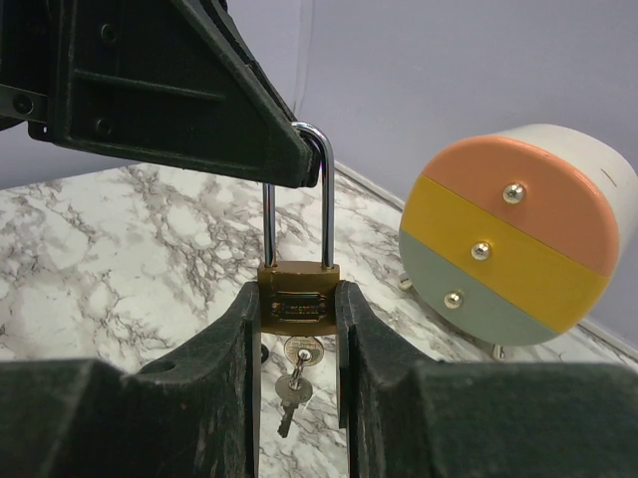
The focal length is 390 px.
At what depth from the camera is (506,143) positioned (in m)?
0.392

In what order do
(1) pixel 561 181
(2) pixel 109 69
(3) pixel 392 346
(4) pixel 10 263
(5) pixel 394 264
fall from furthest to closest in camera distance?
(5) pixel 394 264, (4) pixel 10 263, (1) pixel 561 181, (2) pixel 109 69, (3) pixel 392 346

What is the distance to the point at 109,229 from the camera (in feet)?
1.801

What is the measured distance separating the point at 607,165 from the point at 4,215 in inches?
29.55

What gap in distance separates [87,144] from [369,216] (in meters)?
0.603

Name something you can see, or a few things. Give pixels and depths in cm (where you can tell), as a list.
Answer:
- brass padlock (298, 304): 14.2 cm
- key (302, 351): 14.9 cm
- steel shackle (326, 199)

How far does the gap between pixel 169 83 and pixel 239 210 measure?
526 millimetres

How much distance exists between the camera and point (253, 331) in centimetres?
9.8

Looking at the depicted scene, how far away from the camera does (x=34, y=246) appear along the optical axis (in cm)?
49.8

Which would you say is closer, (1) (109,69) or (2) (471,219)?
(1) (109,69)

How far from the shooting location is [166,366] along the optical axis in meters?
0.074

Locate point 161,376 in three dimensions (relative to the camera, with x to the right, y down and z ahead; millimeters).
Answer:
(-27, 23, 66)

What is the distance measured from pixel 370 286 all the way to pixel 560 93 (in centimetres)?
37.7

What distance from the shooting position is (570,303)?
1.278 feet

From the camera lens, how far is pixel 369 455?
0.067 m

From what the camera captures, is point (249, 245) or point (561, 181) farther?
point (249, 245)

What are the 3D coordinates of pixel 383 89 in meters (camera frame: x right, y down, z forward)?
(0.118, -0.286, 0.738)

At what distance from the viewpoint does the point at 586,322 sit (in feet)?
1.915
